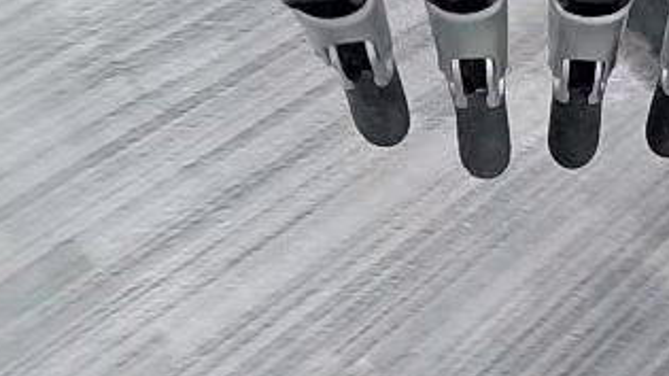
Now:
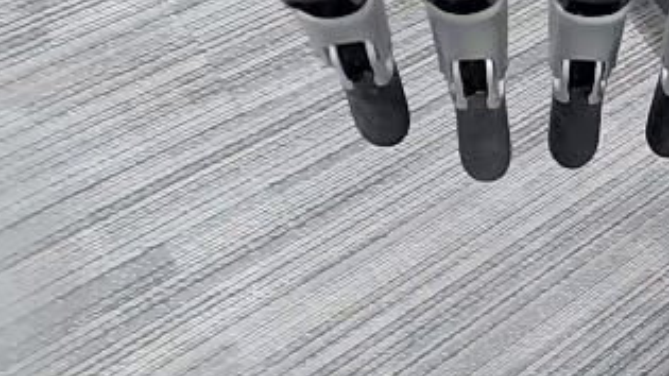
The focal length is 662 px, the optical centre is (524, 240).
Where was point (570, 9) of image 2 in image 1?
on the gripper
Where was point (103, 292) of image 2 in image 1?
[14, 294]
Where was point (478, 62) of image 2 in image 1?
on the gripper
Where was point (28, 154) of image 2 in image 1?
out of view
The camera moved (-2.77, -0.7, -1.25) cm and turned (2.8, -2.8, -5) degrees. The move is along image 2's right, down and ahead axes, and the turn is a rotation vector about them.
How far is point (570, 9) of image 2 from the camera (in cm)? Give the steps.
In image 1: it moves with the camera, so can't triangulate
Depth ≈ 13.3 cm
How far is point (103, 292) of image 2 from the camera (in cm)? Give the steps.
In image 1: (14, 294)
Lens distortion: small
Without the rotation = (14, 294) rotated by (-2.8, 2.8, 5) degrees = (58, 282)
Parallax in x = 58 - 103 = -45 px
Pixels from centre = 58 - 524 = -466 px
Depth = (focal length * move right - pixels from centre * move ahead) / parallax = (662 * (-2.77) - (-466) * (-1.25)) / (-45) = (-1833.74 - 582.5) / (-45) = -2416.24 / (-45) = 53.7 cm
